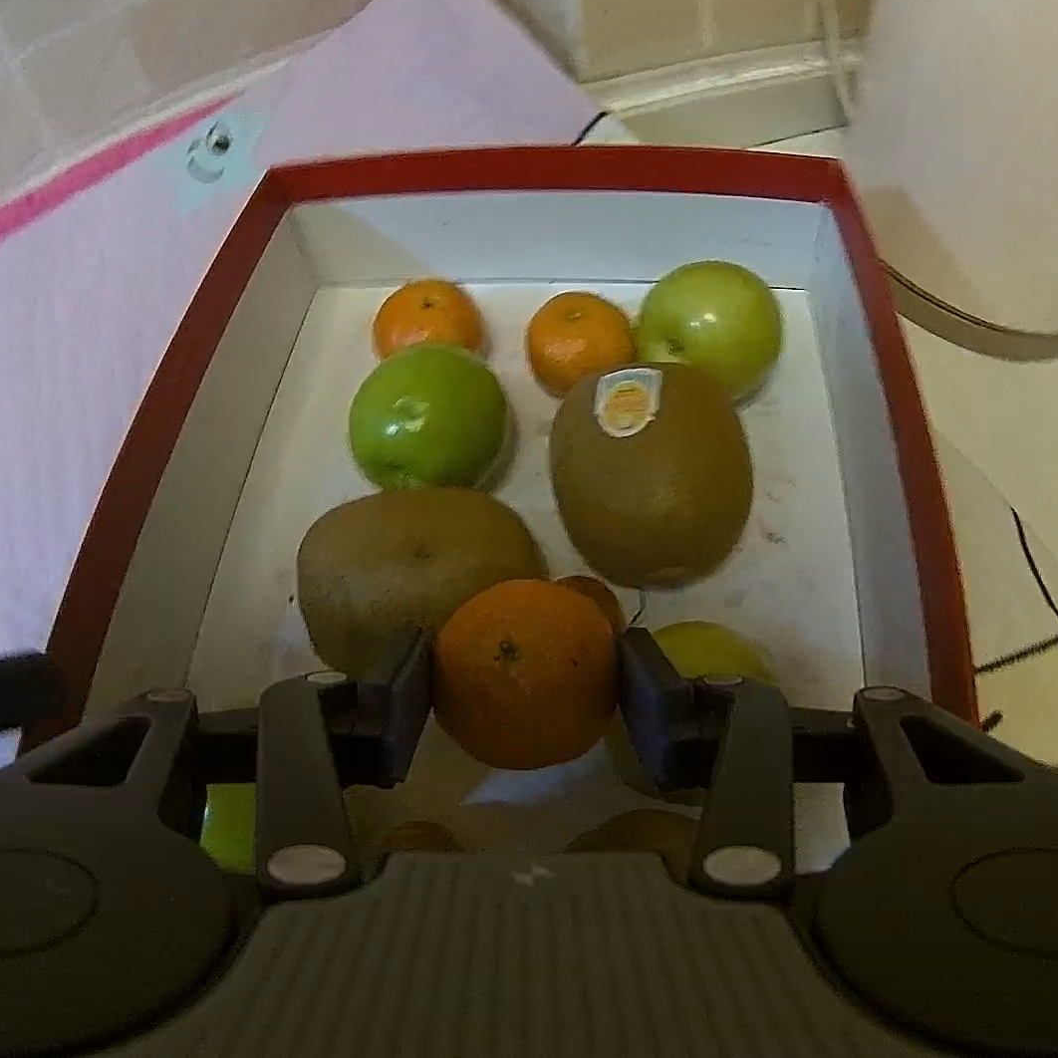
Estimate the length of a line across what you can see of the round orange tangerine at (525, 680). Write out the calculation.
Actual size ≈ 3.5 cm
Edge pixels: (525, 579), (525, 770)
Size in the image = 770 - 579 = 191 px
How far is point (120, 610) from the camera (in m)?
0.19
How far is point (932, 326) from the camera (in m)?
0.30
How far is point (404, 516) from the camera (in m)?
0.19
